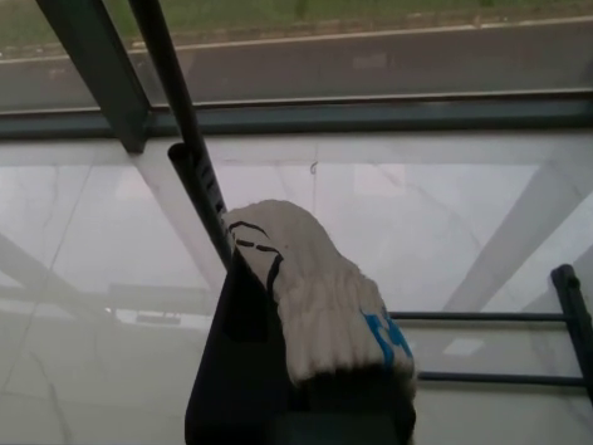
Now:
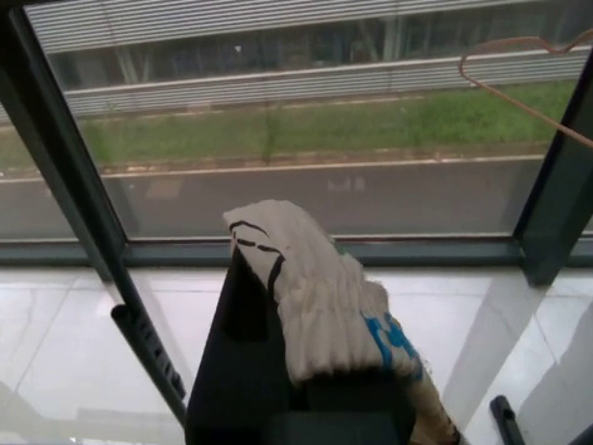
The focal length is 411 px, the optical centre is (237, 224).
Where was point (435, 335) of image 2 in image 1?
[492, 203]
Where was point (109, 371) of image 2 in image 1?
[144, 244]
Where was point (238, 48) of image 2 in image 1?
out of view
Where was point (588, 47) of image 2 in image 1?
out of view
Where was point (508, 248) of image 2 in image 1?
[588, 106]
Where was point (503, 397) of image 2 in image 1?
[568, 266]
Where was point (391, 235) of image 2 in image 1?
[449, 95]
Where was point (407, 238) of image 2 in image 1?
[468, 97]
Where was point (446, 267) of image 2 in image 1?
[509, 130]
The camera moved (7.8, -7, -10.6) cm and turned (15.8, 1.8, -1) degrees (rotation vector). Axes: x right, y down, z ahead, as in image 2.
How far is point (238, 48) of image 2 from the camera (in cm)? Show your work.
In image 1: out of view, so can't triangulate
Depth by eye ≈ 109.3 cm
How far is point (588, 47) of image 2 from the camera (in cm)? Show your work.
In image 1: out of view, so can't triangulate
Depth by eye ≈ 99.2 cm
